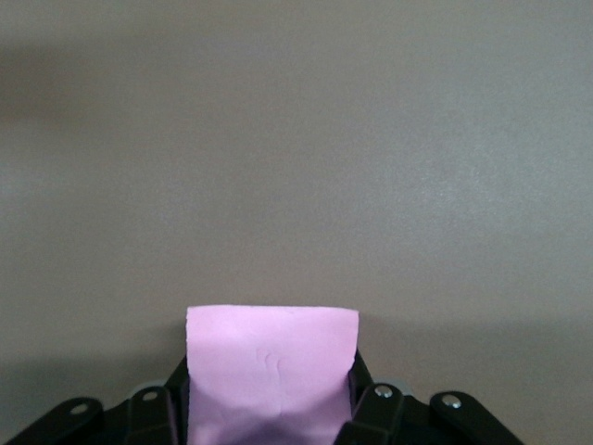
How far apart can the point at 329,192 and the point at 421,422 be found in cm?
12.8

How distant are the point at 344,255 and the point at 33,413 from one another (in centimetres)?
18.6

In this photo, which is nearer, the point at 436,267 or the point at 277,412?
the point at 277,412

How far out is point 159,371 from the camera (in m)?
0.192

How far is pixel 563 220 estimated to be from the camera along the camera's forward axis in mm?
203

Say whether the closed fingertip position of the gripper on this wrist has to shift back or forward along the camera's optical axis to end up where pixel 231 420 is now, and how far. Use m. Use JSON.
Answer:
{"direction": "back", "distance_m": 0.040}

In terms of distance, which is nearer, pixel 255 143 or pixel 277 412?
pixel 277 412

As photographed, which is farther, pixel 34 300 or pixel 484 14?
pixel 484 14

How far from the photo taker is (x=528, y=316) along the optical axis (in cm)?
19.6

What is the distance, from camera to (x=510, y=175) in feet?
0.678

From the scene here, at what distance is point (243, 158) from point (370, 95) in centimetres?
8.4

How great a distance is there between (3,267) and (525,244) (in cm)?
29.5

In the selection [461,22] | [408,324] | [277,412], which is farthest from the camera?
[461,22]

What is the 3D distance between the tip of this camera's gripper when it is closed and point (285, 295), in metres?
0.039

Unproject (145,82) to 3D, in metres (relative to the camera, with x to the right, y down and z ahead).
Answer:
(-0.092, -0.085, 0.214)

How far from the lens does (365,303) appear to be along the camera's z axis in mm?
197

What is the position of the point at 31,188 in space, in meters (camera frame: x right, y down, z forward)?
(-0.155, -0.020, 0.206)

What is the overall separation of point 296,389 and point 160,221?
12.5 centimetres

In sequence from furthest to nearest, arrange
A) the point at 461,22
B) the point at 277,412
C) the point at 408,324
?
the point at 461,22
the point at 408,324
the point at 277,412

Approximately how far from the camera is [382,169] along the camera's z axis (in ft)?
0.680

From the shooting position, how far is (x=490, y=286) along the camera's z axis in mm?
198

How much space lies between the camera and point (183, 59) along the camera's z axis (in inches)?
8.52

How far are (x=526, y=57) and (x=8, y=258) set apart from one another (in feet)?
1.071

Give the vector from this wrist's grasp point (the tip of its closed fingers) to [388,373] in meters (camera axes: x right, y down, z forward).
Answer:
(0.059, 0.021, 0.028)

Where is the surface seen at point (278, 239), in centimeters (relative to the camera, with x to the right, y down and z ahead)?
(-1.1, 0.9, 20.2)

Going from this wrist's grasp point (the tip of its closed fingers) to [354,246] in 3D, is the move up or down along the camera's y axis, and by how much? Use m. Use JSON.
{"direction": "up", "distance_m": 0.047}

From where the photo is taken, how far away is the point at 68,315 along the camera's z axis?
196 mm
